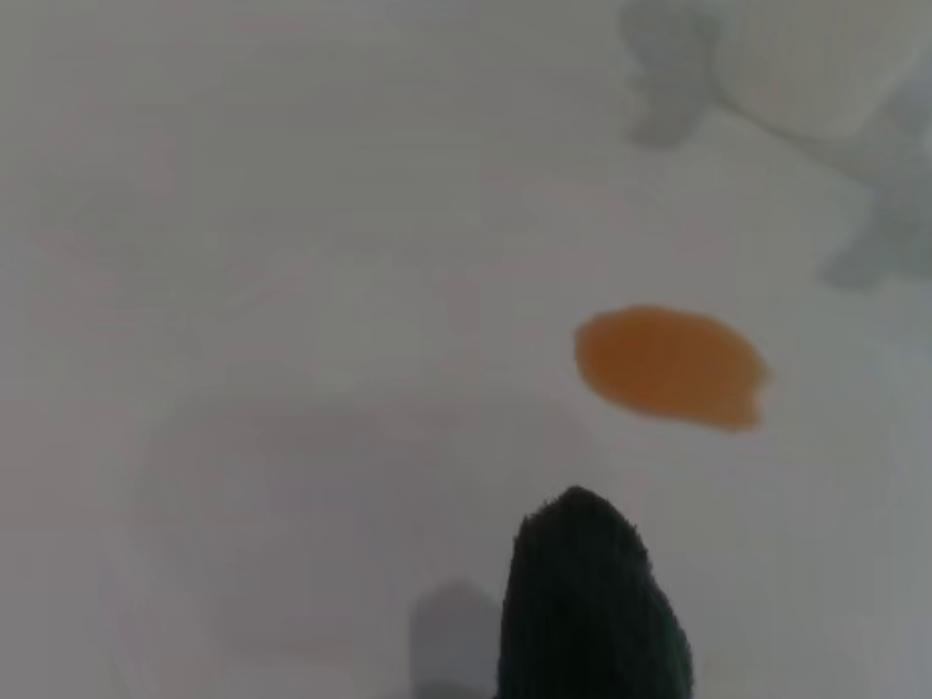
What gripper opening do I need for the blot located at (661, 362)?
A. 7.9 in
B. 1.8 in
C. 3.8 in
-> B
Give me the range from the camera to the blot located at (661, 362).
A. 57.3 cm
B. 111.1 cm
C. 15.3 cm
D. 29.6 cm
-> D
